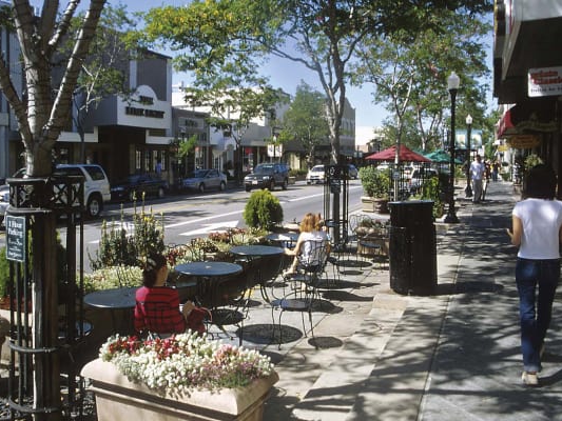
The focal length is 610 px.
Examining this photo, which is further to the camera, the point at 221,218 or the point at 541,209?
the point at 221,218

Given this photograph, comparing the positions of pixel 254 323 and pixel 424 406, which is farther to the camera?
pixel 254 323

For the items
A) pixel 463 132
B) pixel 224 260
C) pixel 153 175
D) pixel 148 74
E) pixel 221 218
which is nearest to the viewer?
pixel 224 260

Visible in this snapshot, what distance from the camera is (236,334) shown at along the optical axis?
7.12 meters

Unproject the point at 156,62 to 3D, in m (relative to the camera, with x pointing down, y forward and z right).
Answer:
(-10.18, 41.67, -8.55)

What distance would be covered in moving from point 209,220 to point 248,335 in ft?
41.2

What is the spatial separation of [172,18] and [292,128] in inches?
1891

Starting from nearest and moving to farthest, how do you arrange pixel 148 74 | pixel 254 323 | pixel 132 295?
pixel 132 295 → pixel 254 323 → pixel 148 74

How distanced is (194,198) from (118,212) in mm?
8820

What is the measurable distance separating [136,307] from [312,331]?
2.71 m

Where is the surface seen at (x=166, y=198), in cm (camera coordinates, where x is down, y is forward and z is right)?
(-64, 3179, -602)

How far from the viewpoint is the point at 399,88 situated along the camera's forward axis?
30496mm

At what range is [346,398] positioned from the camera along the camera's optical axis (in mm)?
4884

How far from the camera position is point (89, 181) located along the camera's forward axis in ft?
67.3

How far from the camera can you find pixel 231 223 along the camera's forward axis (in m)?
18.4

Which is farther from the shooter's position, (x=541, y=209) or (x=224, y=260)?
(x=224, y=260)

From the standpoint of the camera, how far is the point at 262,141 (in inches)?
2462

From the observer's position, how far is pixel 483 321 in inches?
269

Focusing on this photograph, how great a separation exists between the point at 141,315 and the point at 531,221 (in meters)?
3.26

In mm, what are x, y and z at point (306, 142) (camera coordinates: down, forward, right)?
(-7289, 65154, 2708)

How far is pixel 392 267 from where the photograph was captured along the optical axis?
28.3 feet

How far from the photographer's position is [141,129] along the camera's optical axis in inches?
1526

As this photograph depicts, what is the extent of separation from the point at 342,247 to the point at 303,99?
53.1m
